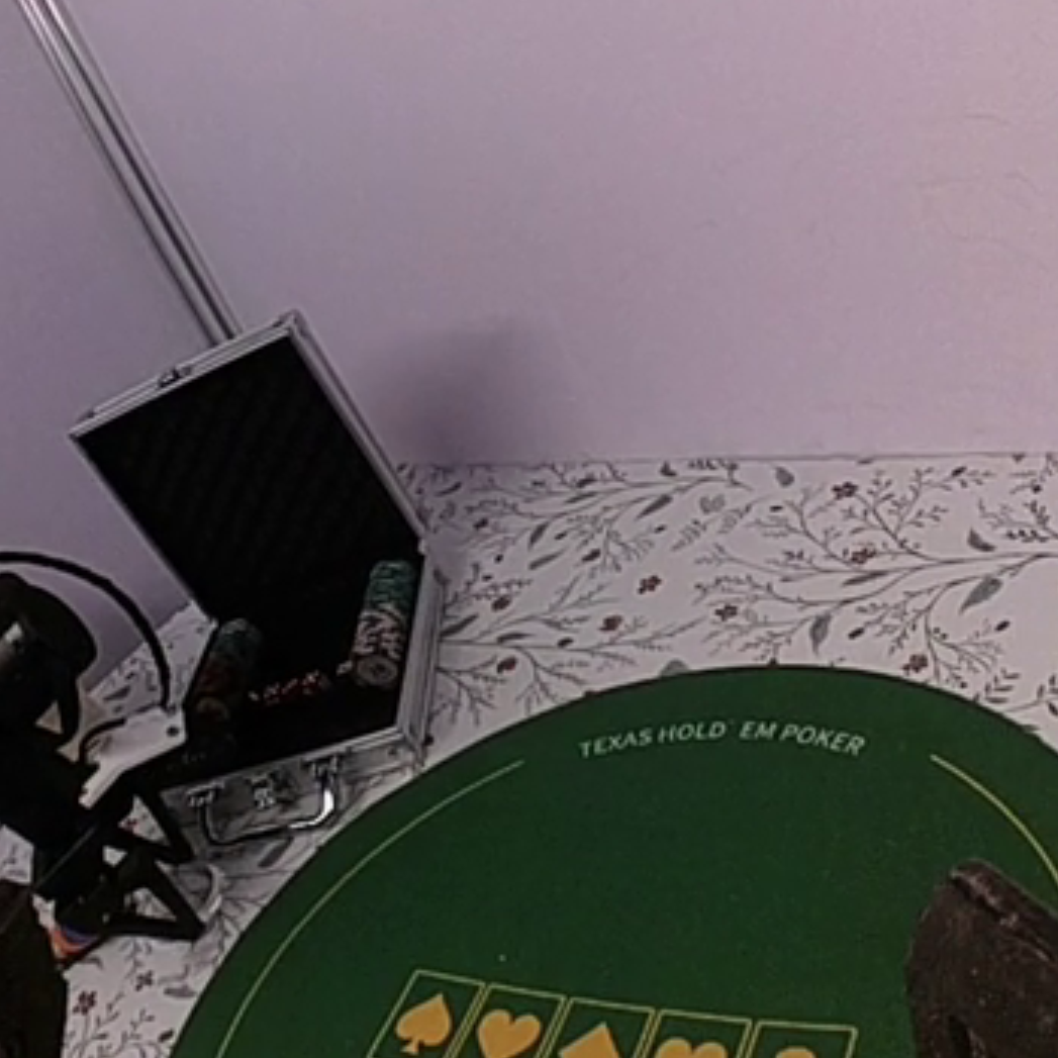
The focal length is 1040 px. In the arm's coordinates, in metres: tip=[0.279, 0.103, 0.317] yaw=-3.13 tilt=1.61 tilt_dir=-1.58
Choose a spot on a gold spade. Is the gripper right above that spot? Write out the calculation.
Gold spade: at (422, 1026)
Going straight down, the gripper lands: below the image
Offset right in the image ≈ -0.169 m
Offset up in the image ≈ 0.223 m
Image right, in the arm's axes = (cos(yaw), sin(yaw)) = (cos(-3.13), sin(-3.13)) = (-1.000, -0.012)
Image up, in the arm's axes = (-sin(yaw), cos(yaw)) = (0.012, -1.000)
Move = offset right × image right + offset up × image up = -0.169 × (-1.000, -0.012) + 0.223 × (0.012, -1.000) = (0.172, -0.221) m
New position = tip + move = (0.279, 0.103) + (0.172, -0.221) = (0.451, -0.118) m
Length of the move = √(0.172² + (-0.221)²) = 0.280 m
Lined up (within 0.02 m)? 0.280 ≥ 0.02, so no
